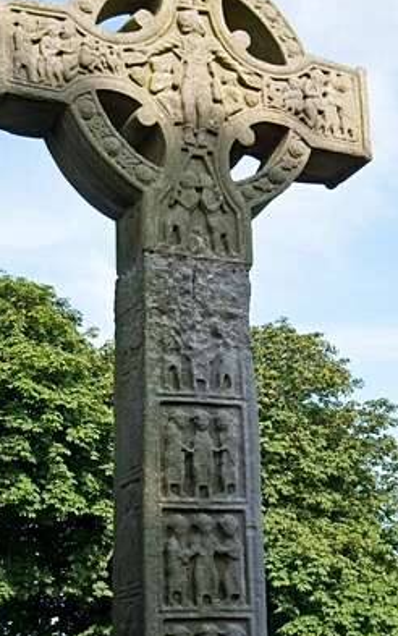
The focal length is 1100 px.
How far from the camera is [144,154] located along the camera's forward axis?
5.58 m

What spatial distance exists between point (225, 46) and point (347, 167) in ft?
3.05

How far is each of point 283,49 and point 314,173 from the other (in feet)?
2.18

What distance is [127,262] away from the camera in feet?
17.4

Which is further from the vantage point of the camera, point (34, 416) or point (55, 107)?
point (34, 416)

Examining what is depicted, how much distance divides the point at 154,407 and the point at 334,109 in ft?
6.94

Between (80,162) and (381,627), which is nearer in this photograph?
(80,162)

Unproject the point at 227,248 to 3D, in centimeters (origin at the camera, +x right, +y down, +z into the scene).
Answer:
(13, -33, 530)

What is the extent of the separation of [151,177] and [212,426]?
1231 millimetres

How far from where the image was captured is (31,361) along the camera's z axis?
24.5 m

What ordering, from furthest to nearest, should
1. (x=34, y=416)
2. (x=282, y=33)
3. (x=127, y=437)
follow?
(x=34, y=416) → (x=282, y=33) → (x=127, y=437)

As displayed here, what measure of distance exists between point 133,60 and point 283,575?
21433 mm

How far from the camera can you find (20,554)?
25102 mm

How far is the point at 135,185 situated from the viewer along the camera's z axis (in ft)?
17.1

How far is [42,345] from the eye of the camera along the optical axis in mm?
25437

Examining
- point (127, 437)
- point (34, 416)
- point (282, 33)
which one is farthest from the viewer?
point (34, 416)

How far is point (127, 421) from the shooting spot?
4.95 m

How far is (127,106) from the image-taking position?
5.47 m

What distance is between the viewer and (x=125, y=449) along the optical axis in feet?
16.1

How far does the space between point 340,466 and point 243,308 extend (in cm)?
2323

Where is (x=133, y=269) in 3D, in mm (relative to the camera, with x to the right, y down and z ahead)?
(-306, -224, 5203)

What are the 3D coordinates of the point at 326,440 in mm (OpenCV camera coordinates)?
(3317, 3209, 28700)

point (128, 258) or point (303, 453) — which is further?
point (303, 453)
